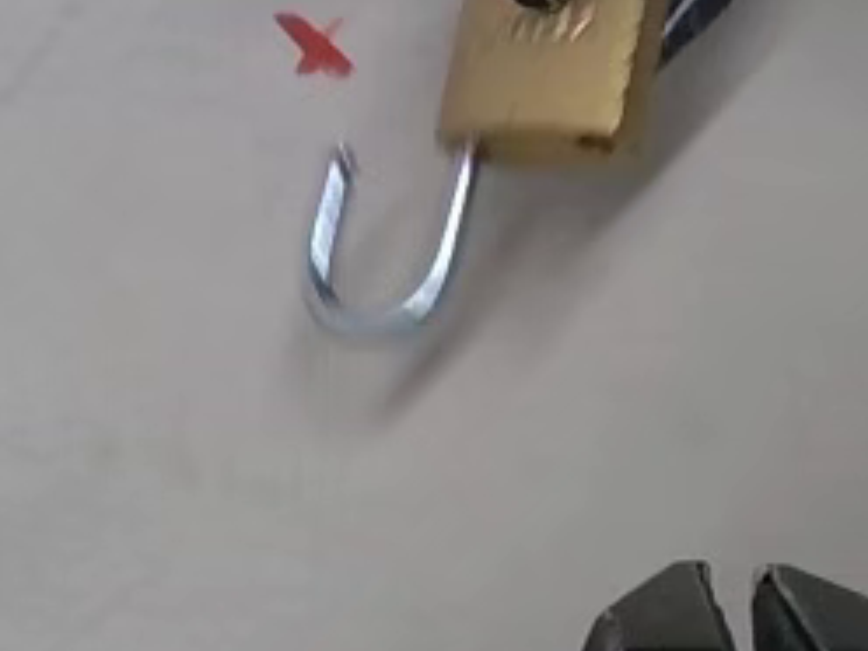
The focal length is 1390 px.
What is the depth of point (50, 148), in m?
0.177
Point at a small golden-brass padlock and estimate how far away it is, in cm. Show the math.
Location: (551, 85)
Endpoints: (461, 28), (661, 62)
Apparent size = √((661 − 461)² + (62 − 28)²) = 203 px
Physical size ≈ 2.4 cm
Distance from the camera = focal length × physical size ÷ apparent size = 1390 × 2.4 ÷ 203 = 16.4 cm
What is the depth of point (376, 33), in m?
0.187
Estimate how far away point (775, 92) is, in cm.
18.4
